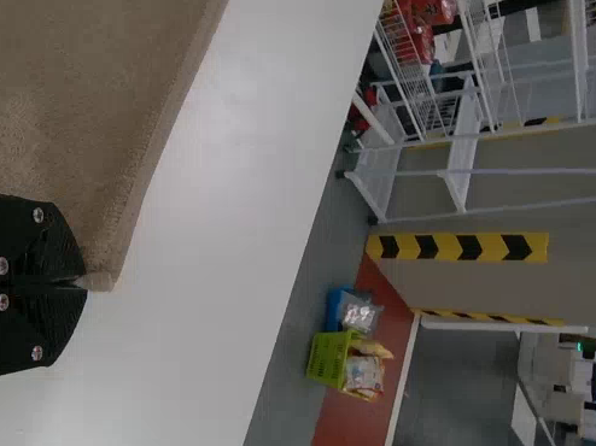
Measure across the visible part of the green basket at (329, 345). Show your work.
True size ≈ 22.0 cm
Opposite edges: (322, 381), (339, 331)
Size in the image = √((339 − 322)² + (381 − 331)²) = 53 px
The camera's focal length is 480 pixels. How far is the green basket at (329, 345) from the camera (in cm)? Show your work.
Distance from the camera = focal length × true size ÷ size in the image = 480 × 22.0 ÷ 53 = 199.2 cm
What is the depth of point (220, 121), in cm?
41.3
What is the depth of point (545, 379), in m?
6.065
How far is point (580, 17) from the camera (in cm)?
139.5
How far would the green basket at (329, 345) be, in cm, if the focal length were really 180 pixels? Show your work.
Distance from the camera = focal length × true size ÷ size in the image = 180 × 22.0 ÷ 53 = 74.7 cm
